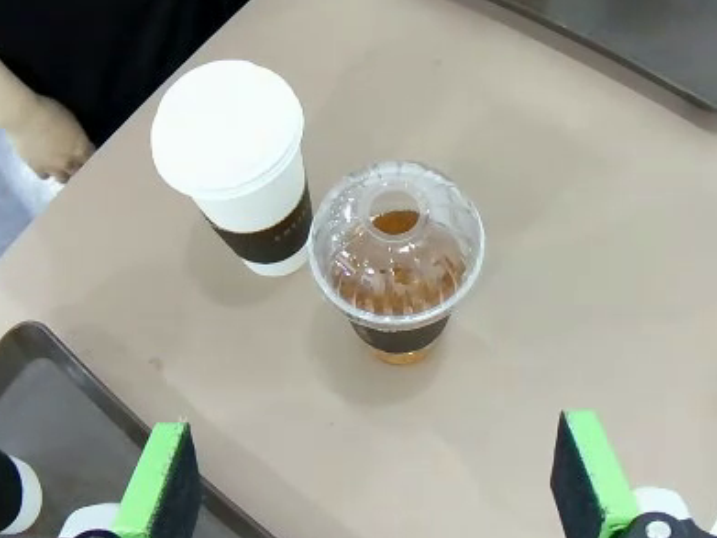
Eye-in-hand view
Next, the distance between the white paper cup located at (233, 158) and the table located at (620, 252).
The actual distance between the white paper cup located at (233, 158) and the table located at (620, 252) is close to 30.7 cm.
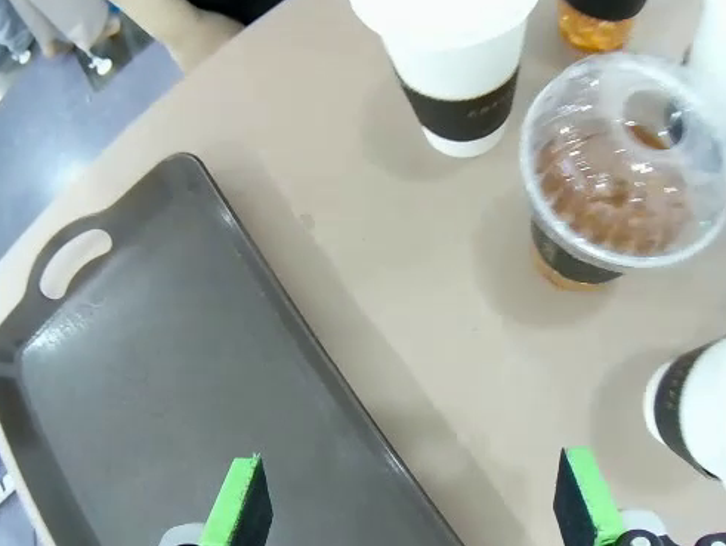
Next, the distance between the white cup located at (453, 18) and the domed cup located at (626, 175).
The actual distance between the white cup located at (453, 18) and the domed cup located at (626, 175) is close to 9.7 cm.
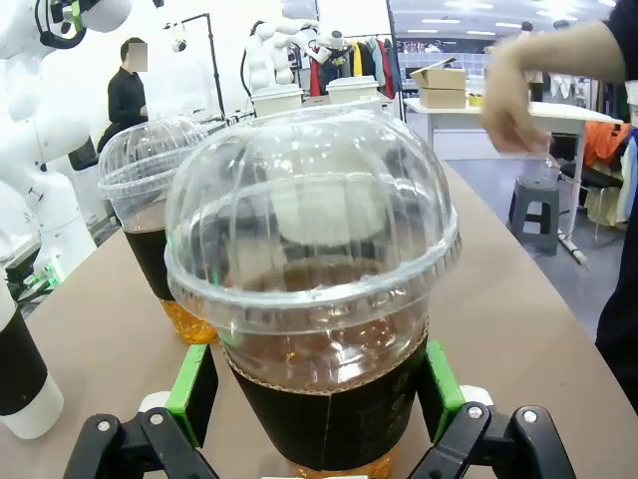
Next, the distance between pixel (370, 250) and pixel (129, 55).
The actual distance between pixel (370, 250) and pixel (129, 55) is close to 294.0 cm.
